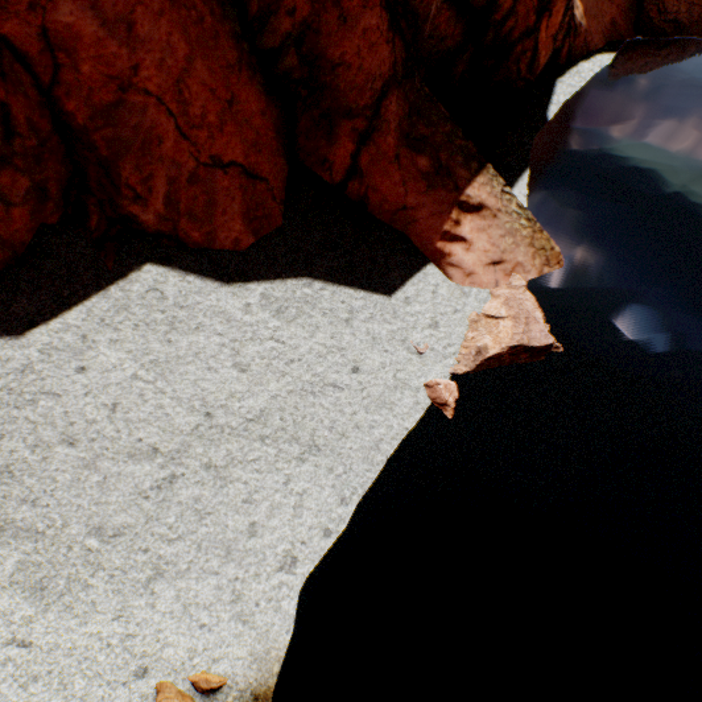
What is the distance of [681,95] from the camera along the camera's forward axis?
18.7 m

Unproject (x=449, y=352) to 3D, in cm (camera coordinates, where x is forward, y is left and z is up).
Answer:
(971, -224, -7)

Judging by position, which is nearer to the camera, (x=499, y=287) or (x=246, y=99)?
(x=246, y=99)

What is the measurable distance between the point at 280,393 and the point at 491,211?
756 cm

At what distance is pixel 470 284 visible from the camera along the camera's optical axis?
10.9m

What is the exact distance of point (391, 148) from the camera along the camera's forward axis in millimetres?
10941

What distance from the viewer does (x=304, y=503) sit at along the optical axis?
7318 mm

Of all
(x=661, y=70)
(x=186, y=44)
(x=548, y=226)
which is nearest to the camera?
(x=186, y=44)

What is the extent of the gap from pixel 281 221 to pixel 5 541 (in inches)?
306

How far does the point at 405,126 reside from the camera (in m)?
11.4

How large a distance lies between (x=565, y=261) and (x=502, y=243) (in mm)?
2012

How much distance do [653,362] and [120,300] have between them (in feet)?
37.4

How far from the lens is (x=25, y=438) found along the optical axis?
21.8ft

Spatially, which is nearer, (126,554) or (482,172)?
(126,554)

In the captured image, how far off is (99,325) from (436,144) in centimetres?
935

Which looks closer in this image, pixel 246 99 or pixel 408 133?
pixel 246 99

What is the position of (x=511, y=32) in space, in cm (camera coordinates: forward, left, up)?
(1599, -574, 1139)

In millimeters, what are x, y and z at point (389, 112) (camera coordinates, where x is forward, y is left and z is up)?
(10879, -960, 5883)

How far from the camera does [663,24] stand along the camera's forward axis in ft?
74.6

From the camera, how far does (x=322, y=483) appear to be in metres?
7.58

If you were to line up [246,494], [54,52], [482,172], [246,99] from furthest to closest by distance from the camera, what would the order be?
[482,172] → [246,99] → [54,52] → [246,494]

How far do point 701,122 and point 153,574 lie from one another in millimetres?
23264

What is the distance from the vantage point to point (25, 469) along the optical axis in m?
6.45
